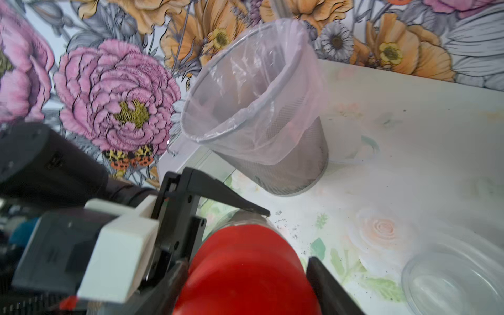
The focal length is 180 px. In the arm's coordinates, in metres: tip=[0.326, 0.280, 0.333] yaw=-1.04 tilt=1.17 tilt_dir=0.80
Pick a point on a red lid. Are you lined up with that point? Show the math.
Red lid: pixel (247, 277)
Spot straight below the gripper: (248, 265)
Offset right in the picture ≈ 0.013 m
Offset up in the picture ≈ -0.008 m
Picture right, in the arm's axes = (cos(yaw), sin(yaw)) = (cos(-1.04), sin(-1.04)) = (0.506, -0.862)
Picture up, in the arm's axes = (-sin(yaw), cos(yaw)) = (0.862, 0.506)
Move = offset right * picture right + offset up * picture up = 0.013 * (0.506, -0.862) + (-0.008) * (0.862, 0.506) = (0.000, -0.015) m
New position = tip + move = (0.326, 0.280) + (0.000, -0.015) = (0.326, 0.265) m
Distance to move = sqrt(0.000^2 + (-0.015)^2) = 0.015 m
Lined up (within 0.02 m)? 0.015 < 0.02, so yes
